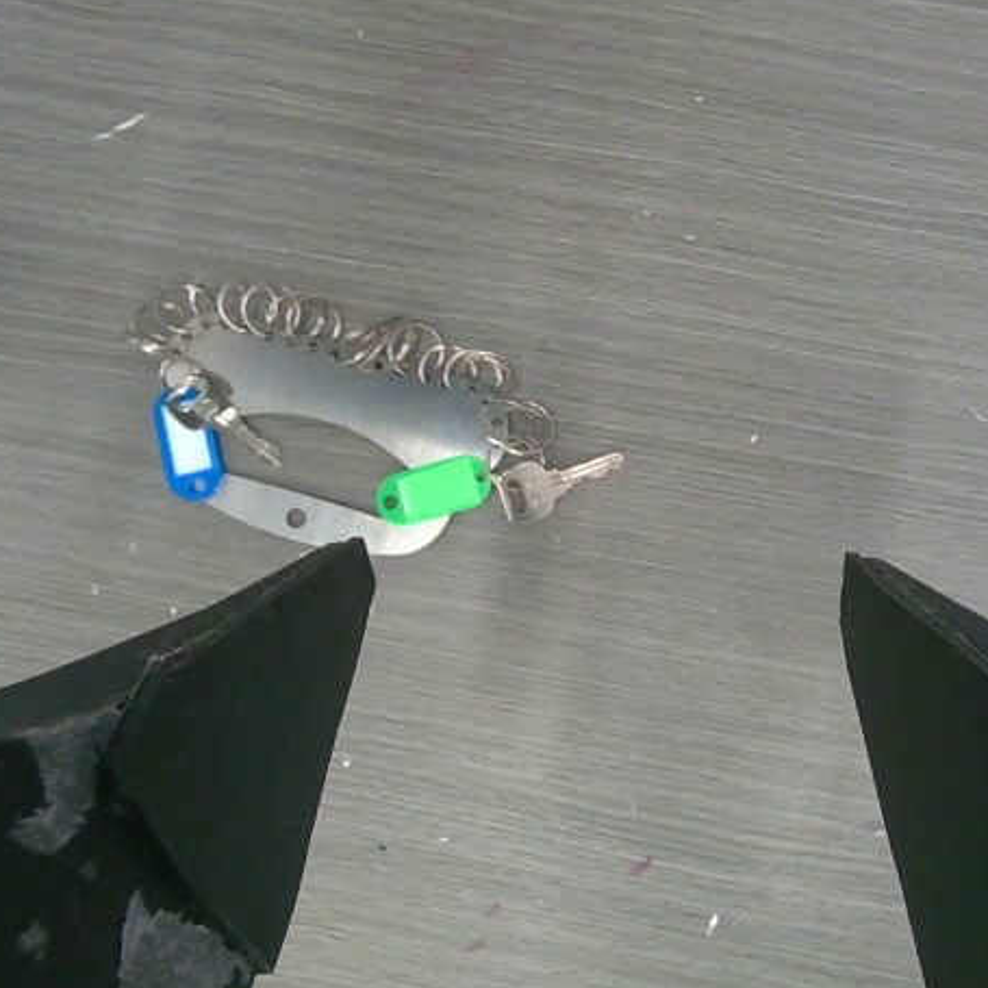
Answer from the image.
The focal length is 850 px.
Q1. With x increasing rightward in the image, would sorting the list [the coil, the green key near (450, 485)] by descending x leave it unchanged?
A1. no

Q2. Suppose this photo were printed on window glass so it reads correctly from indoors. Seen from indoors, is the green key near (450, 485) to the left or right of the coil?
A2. right

